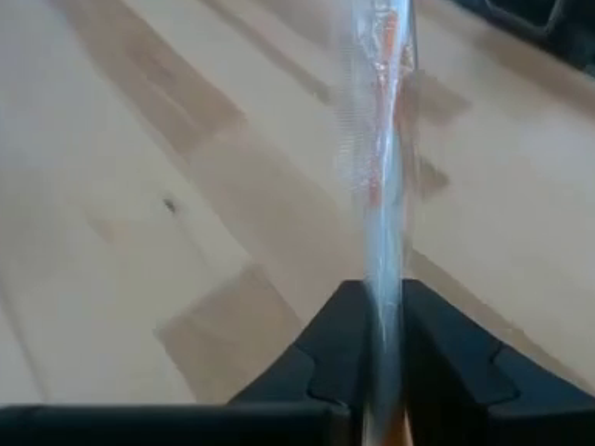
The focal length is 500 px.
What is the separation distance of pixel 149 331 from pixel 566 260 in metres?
0.16

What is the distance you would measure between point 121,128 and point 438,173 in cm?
16.2

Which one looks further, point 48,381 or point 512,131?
point 512,131

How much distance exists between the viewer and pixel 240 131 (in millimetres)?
251

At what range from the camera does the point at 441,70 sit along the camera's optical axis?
255 mm

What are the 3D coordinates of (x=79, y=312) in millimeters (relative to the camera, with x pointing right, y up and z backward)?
(-86, -36, -207)

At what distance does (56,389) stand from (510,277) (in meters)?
0.17

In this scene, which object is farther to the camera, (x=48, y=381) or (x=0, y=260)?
(x=0, y=260)

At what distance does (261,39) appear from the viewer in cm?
29.1

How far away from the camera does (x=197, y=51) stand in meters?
0.29

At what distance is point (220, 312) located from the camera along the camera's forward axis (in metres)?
0.20

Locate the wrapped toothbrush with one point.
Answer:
(376,267)

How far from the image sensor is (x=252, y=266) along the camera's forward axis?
20.7cm

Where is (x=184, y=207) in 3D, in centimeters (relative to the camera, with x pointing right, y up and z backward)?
(-5.0, 0.7, -22.9)

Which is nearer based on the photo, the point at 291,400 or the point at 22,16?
the point at 291,400

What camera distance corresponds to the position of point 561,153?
0.21m

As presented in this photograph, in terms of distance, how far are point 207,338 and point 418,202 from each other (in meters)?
0.10

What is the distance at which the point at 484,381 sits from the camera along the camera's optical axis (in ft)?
0.20
